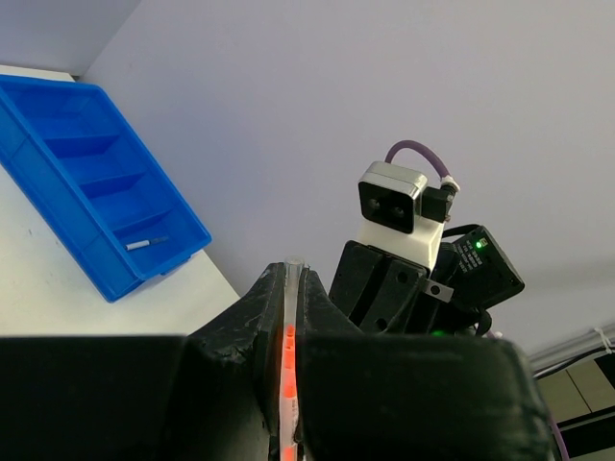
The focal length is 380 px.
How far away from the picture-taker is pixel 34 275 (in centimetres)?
48.8

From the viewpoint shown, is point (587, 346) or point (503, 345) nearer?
point (503, 345)

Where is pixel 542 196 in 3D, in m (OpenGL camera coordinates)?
(0.406, 0.065, -0.646)

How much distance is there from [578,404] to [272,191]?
3175mm

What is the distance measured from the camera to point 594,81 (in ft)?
1.899

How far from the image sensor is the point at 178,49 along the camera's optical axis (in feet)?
2.399

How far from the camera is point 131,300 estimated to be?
0.586 m

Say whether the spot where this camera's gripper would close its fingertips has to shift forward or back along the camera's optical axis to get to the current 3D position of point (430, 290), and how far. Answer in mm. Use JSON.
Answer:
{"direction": "forward", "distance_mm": 102}

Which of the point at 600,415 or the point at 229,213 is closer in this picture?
the point at 229,213

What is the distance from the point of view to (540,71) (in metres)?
0.593

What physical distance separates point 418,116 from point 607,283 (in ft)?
1.468

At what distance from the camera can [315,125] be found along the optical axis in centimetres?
71.2

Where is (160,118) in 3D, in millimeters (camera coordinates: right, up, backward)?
(-306, 241, -783)

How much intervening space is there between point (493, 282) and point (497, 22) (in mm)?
490

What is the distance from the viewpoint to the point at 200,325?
2.214 ft

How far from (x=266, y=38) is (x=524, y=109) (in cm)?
46.2

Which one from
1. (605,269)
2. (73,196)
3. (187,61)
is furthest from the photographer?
(187,61)

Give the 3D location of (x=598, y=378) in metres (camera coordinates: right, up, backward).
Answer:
(2.170, -1.083, -2.785)

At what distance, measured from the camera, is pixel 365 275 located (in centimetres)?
25.2

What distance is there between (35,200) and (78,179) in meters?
0.095

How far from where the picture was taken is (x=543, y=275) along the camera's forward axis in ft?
2.248

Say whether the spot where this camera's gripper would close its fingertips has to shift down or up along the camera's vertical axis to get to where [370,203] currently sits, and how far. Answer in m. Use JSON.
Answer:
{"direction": "up", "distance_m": 0.038}

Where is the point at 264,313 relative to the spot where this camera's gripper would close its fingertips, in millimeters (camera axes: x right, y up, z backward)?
(-5, -4, 54)

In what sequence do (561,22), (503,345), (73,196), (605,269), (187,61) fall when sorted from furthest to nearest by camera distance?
1. (187,61)
2. (605,269)
3. (561,22)
4. (73,196)
5. (503,345)

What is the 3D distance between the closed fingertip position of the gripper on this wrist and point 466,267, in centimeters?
21.6

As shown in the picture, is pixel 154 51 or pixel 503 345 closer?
pixel 503 345

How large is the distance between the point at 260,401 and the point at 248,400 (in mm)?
14
